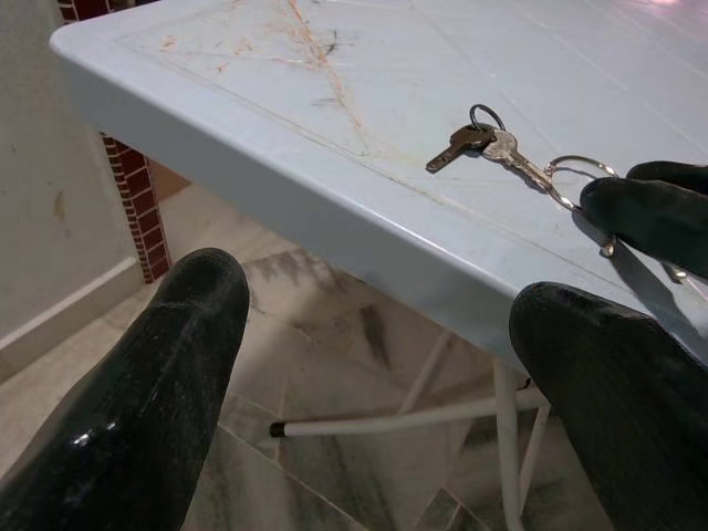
Taking 260 mm as the threshold, is the spot at pixel <501, 263> beyond it from the camera?
Answer:
No.
Quick one: depth of the spot at pixel <627, 82>? Use mm. Tell me briefly.
Answer:
Depth: 329 mm.
Which is closer to where the photo was taken from, the spot at pixel <392, 356> or the spot at pixel <124, 361>? Tell me briefly.
Answer:
The nearer one is the spot at pixel <124, 361>.
I need to know if the spot at pixel <379, 144> is closer than 100 mm to the camera.
Answer:
No.
What's the z-distance of the spot at pixel <345, 475> from the camera? Use mm. Tell me briefly.
Answer:
I'd say 800 mm.
Depth reading at the spot at pixel <334, 23>? Use mm. Tell me briefly.
Answer:
Its depth is about 311 mm.
